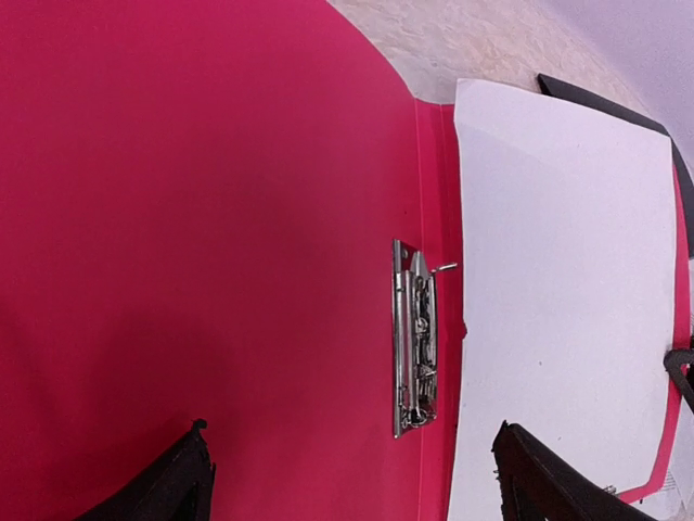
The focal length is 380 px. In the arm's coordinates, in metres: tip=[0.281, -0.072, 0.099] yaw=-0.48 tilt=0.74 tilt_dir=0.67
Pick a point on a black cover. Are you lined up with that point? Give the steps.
Black cover: pixel (553, 87)
Going straight down, the gripper lands at: (288, 402)
Gap right in the picture ~ 0.236 m
Gap up in the picture ~ 0.246 m
Picture right, in the arm's axes = (cos(yaw), sin(yaw)) = (cos(-0.48), sin(-0.48)) = (0.887, -0.462)
Picture up, in the arm's axes = (-sin(yaw), cos(yaw)) = (0.462, 0.887)
Move = gap right * picture right + gap up * picture up = 0.236 * (0.887, -0.462) + 0.246 * (0.462, 0.887) = (0.323, 0.109) m
New position = tip + move = (0.281, -0.072) + (0.323, 0.109) = (0.604, 0.037) m
Length of the move = sqrt(0.323**2 + 0.109**2) = 0.341 m
Lined up (within 0.02 m)? 0.341 >= 0.02, so no
